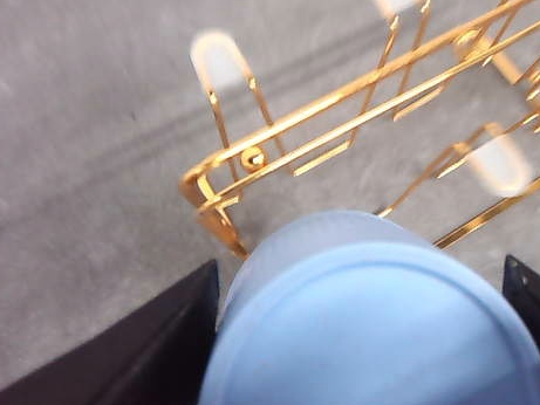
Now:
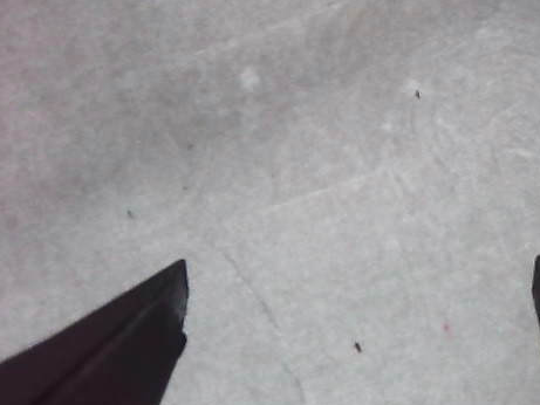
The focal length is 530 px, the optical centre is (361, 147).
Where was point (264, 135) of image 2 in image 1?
out of view
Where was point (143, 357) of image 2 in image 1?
on the gripper
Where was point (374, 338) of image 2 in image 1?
out of view
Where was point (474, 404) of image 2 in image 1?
out of view
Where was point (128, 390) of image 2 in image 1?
on the gripper
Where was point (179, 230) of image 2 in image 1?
out of view
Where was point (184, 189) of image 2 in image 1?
out of view
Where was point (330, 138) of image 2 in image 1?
out of view
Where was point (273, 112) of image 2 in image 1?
out of view
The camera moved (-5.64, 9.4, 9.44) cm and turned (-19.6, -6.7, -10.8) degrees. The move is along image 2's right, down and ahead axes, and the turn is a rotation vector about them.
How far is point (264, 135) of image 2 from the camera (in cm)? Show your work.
In image 1: out of view, so can't triangulate
Depth ~ 25.3 cm
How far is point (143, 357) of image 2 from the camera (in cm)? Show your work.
In image 1: it moves with the camera, so can't triangulate
Depth ~ 10.2 cm
